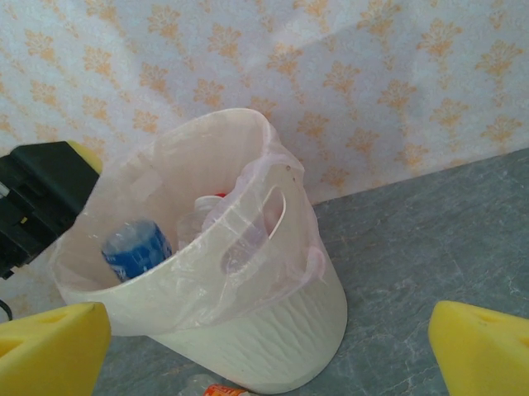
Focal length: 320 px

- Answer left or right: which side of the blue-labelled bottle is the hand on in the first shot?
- right
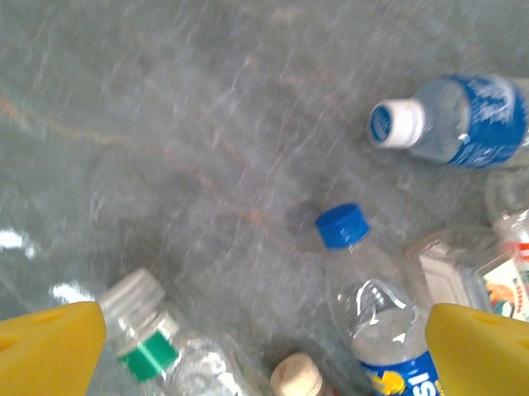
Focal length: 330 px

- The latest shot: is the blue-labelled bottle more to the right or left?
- right
